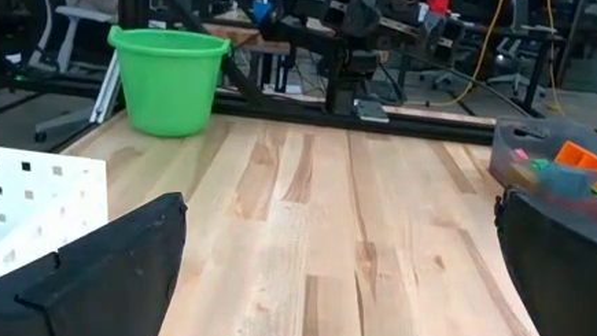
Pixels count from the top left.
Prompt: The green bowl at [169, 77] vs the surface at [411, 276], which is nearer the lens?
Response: The surface at [411, 276]

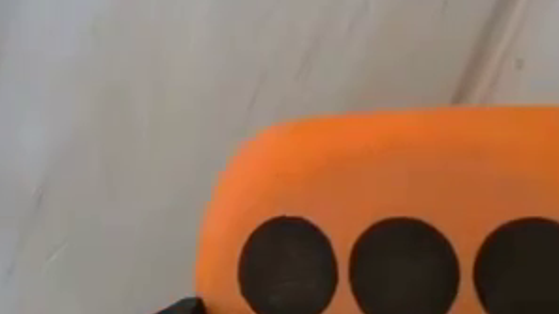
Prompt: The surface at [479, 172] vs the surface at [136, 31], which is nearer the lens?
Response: The surface at [479, 172]

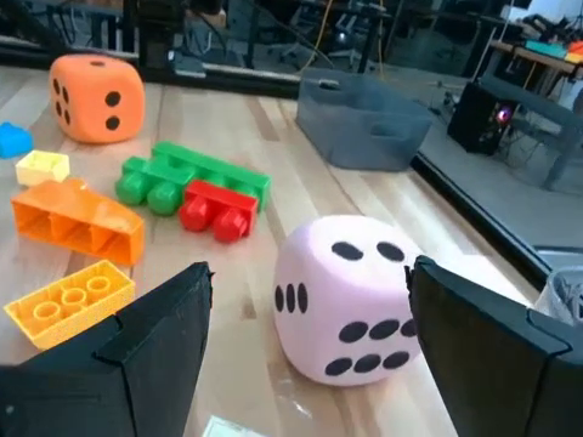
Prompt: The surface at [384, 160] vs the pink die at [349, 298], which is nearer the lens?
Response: The pink die at [349, 298]

